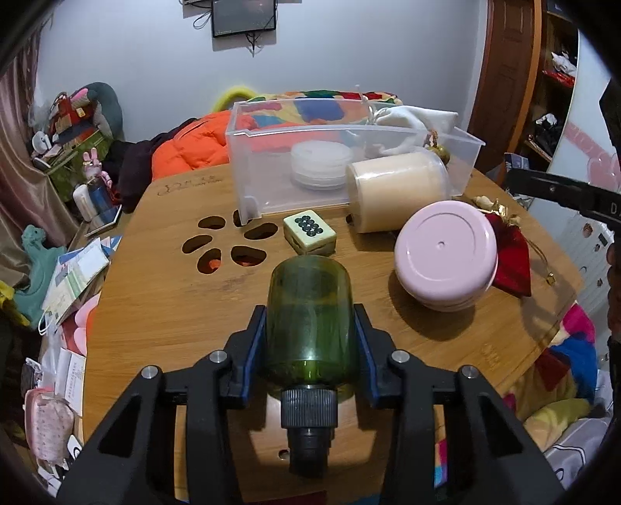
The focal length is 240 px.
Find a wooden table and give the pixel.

column 162, row 303

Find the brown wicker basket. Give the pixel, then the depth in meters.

I can't spot any brown wicker basket.

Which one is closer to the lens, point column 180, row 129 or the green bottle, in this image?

the green bottle

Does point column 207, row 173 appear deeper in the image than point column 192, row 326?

yep

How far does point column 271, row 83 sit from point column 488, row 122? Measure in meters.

roughly 1.938m

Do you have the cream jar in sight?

yep

